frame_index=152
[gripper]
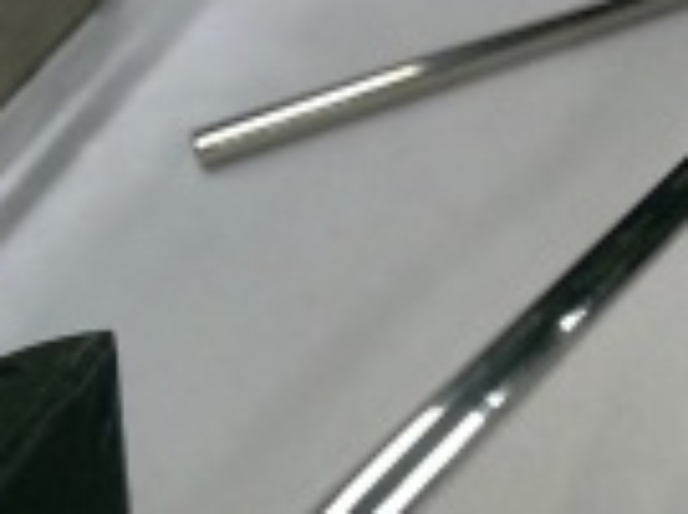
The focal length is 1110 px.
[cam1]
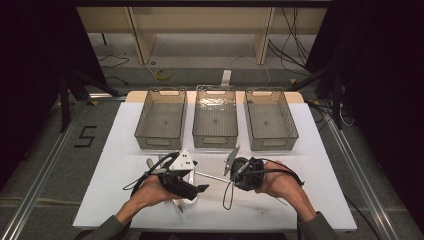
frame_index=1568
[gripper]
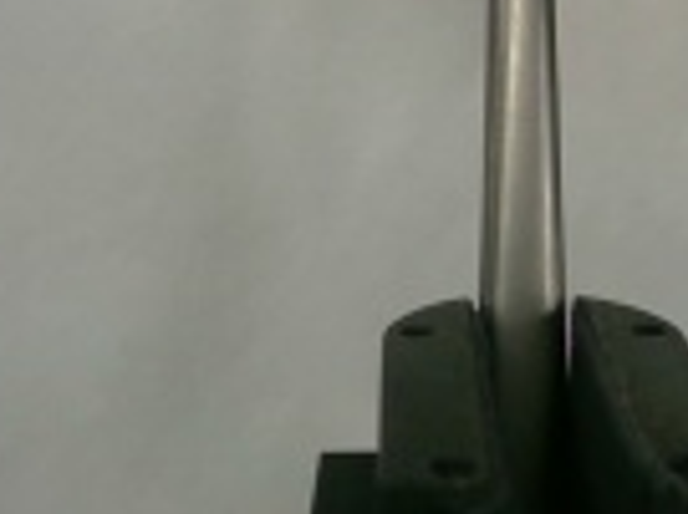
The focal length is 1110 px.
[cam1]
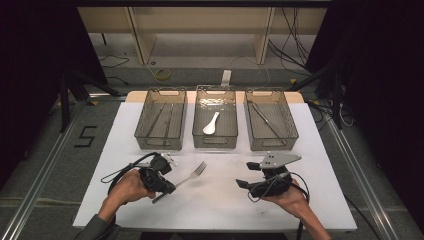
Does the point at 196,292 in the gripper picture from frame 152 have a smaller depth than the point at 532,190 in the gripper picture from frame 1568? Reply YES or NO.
NO
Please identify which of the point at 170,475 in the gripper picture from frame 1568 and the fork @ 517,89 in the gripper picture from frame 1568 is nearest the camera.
The fork @ 517,89 in the gripper picture from frame 1568
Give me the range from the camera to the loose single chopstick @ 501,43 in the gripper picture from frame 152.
25.6 centimetres
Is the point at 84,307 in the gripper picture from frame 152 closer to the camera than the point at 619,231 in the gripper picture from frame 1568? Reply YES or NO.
NO
